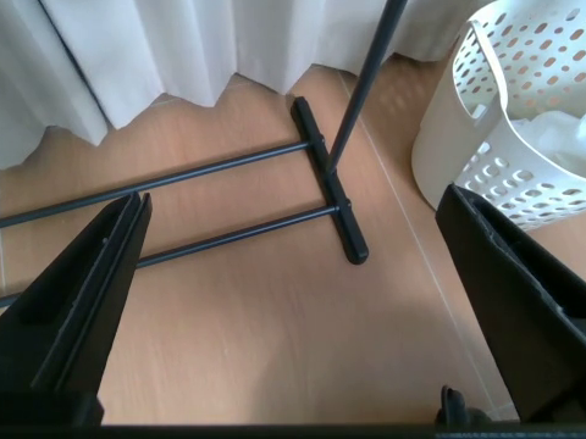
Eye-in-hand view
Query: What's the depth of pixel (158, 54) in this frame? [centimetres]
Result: 76.3 centimeters
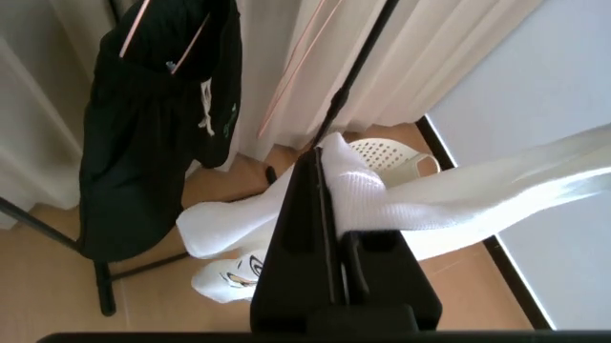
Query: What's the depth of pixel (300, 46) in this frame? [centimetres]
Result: 94.6 centimeters
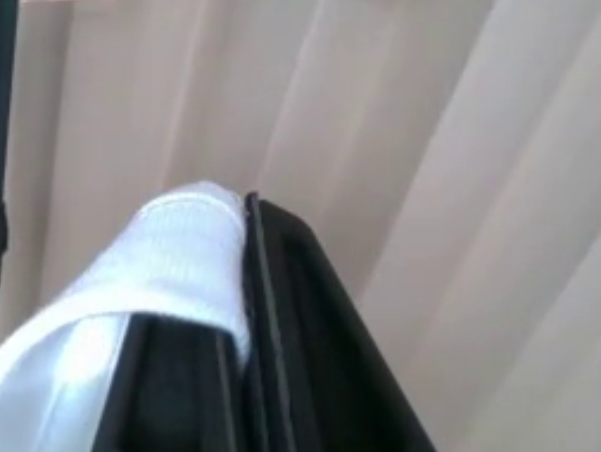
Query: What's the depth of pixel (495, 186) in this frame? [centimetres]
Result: 81.6 centimeters
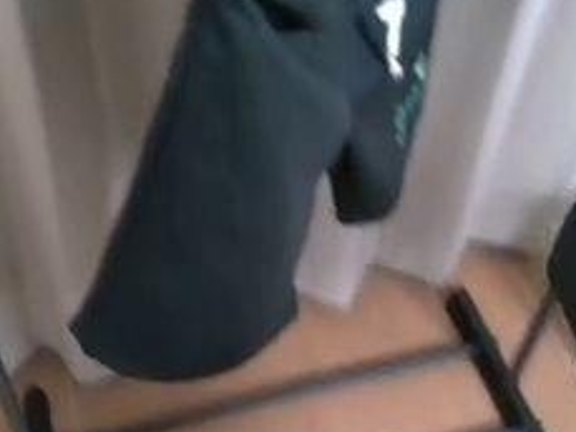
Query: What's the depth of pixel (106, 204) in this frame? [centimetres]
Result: 113.5 centimeters
